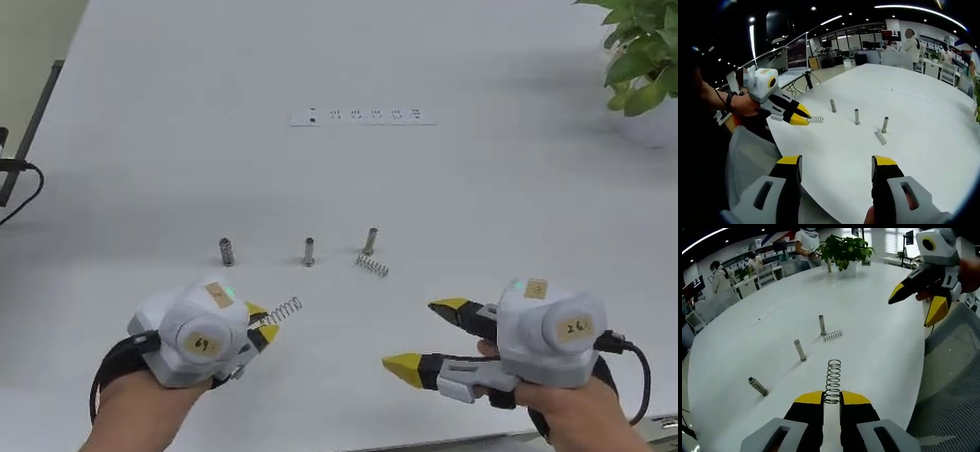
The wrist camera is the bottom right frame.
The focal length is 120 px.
Query: Could you check if the point at (799,236) is closer to the camera than 0.5 m?
Result: no
Query: What is the true 3D distance from the point at (778,329) to the point at (873,306)?
Result: 0.351 m
Query: am i right that the point at (778,329) is further from camera than the point at (847,262)
Result: no
Query: What's the range from the camera to the point at (912,338)?
Result: 0.281 m
Query: Given the point at (761,408) and the point at (873,306), return the one farther from the camera.
Result: the point at (873,306)
Query: Need depth of the point at (838,409) from the camera.
Result: 0.181 m
Query: Calculate the distance from the point at (912,338) to the point at (799,236).
Result: 1.616 m
